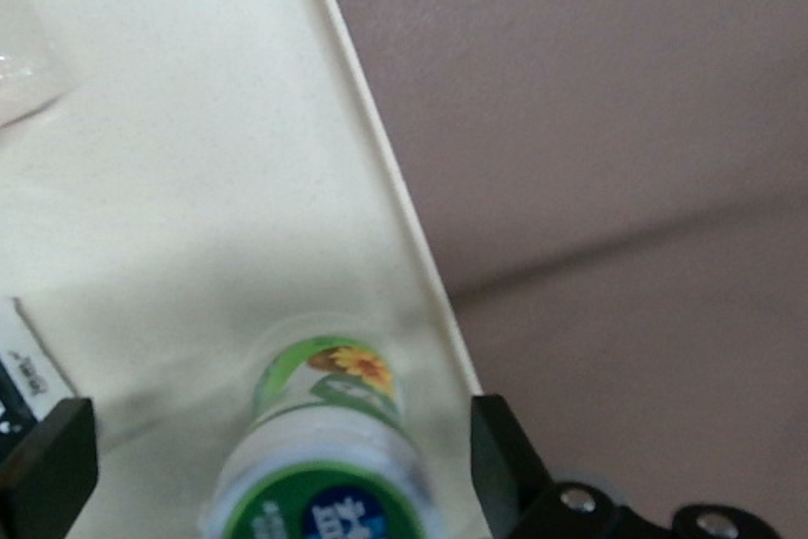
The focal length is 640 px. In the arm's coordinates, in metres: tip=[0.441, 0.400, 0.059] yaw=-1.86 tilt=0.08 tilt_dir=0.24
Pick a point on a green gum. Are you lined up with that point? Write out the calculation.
Green gum: at (330, 483)
Spot straight below the gripper: (289, 402)
Offset right in the image ≈ 0.010 m
Offset up in the image ≈ -0.010 m
Image right, in the arm's axes = (cos(yaw), sin(yaw)) = (cos(-1.86), sin(-1.86)) = (-0.285, -0.958)
Image up, in the arm's axes = (-sin(yaw), cos(yaw)) = (0.958, -0.285)
Move = offset right · image right + offset up · image up = 0.010 · (-0.285, -0.958) + (-0.010) · (0.958, -0.285) = (-0.012, -0.007) m
Goal = tip + move = (0.441, 0.400) + (-0.012, -0.007) = (0.429, 0.393) m
Length of the move = √((-0.012)² + (-0.007)²) = 0.014 m
Lined up (within 0.02 m)? 0.014 < 0.02, so yes
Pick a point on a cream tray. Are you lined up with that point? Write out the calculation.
Cream tray: at (206, 115)
Spot straight below the gripper: (289, 402)
Offset right in the image ≈ -0.033 m
Offset up in the image ≈ 0.074 m
Image right, in the arm's axes = (cos(yaw), sin(yaw)) = (cos(-1.86), sin(-1.86)) = (-0.285, -0.958)
Image up, in the arm's axes = (-sin(yaw), cos(yaw)) = (0.958, -0.285)
Move = offset right · image right + offset up · image up = -0.033 · (-0.285, -0.958) + 0.074 · (0.958, -0.285) = (0.080, 0.011) m
Goal = tip + move = (0.441, 0.400) + (0.080, 0.011) = (0.521, 0.411) m
Length of the move = √(0.080² + 0.011²) = 0.081 m
Lined up (within 0.02 m)? 0.081 ≥ 0.02, so no
